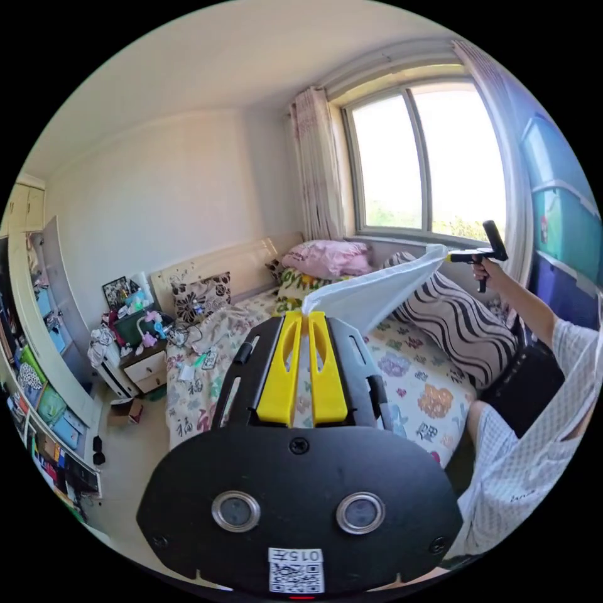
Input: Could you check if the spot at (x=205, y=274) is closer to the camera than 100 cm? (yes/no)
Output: no
